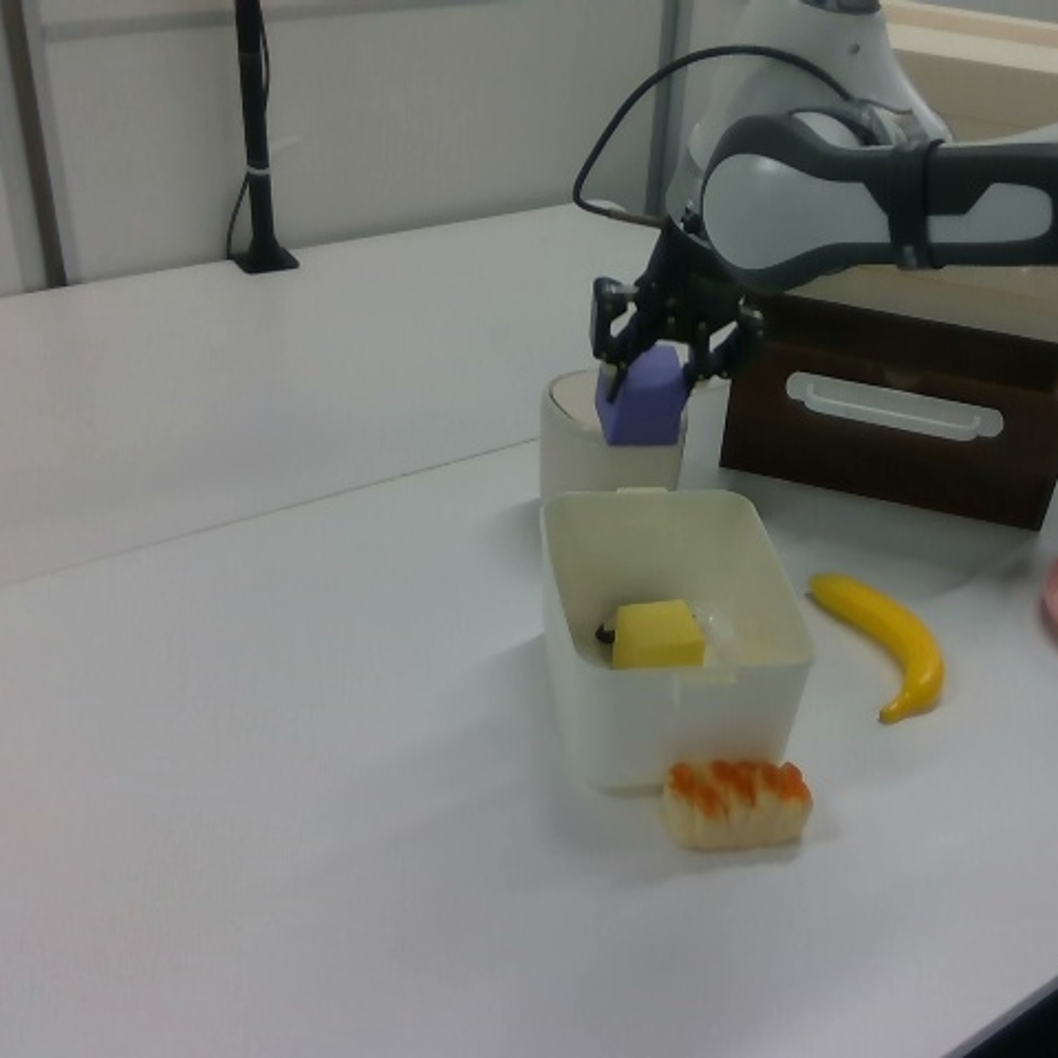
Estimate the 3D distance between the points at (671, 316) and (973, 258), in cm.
32.3
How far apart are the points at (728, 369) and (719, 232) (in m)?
0.271
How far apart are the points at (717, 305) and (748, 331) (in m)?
0.068
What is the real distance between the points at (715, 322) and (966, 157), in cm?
34.2
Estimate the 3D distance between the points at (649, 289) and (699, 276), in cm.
5.0
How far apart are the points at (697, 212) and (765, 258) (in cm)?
15.1
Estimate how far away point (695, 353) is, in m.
1.028
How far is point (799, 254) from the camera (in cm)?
76.4
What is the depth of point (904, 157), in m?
0.710
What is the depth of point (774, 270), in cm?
78.0
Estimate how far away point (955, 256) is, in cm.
71.2
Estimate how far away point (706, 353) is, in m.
1.029
